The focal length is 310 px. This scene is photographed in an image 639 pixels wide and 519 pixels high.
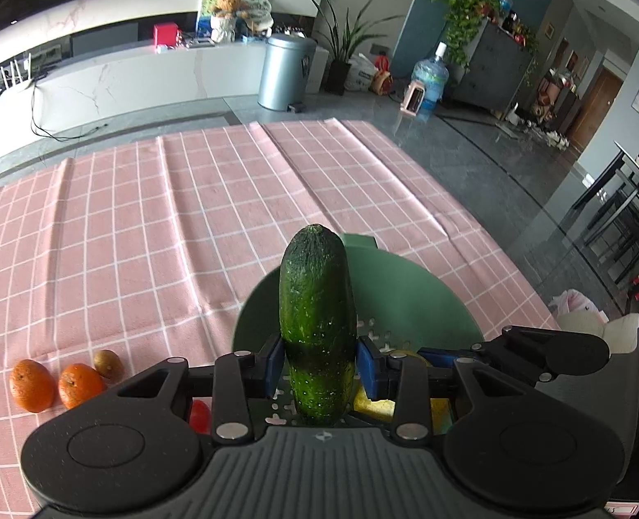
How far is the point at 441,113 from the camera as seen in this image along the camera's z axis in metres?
2.214

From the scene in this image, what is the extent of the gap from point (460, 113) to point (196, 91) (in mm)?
2345

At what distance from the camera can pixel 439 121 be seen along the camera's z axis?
2040 millimetres

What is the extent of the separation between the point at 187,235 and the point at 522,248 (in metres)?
1.455

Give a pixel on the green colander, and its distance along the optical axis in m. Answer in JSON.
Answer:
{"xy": [424, 290], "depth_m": 0.258}

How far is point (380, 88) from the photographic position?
78.63 inches

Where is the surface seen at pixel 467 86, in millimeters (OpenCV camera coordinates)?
(1317, -1570, 2200)

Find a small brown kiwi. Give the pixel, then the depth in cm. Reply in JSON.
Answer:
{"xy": [109, 363], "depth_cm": 19.6}

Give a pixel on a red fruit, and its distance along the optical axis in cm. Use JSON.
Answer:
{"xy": [201, 416], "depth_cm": 19.1}

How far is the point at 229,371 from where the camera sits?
8.6cm

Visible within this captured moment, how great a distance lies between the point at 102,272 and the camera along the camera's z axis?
264 mm

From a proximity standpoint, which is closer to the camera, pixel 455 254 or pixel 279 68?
pixel 455 254

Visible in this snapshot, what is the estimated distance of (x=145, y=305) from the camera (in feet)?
0.841

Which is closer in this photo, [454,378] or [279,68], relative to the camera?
[454,378]

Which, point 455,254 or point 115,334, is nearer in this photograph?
point 115,334

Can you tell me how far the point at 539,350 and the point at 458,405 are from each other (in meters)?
0.103

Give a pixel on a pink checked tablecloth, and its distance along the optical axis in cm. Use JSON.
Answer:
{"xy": [178, 221], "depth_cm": 32.7}

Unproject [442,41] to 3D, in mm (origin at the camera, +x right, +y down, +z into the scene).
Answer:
(1055, -1914, 2006)

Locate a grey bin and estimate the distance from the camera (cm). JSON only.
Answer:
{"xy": [285, 73], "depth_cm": 132.2}

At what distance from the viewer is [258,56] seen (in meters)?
1.380

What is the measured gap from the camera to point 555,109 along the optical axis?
3323mm

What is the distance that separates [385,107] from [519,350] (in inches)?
82.75

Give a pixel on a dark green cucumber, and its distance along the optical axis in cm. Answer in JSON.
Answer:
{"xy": [318, 319], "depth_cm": 12.2}
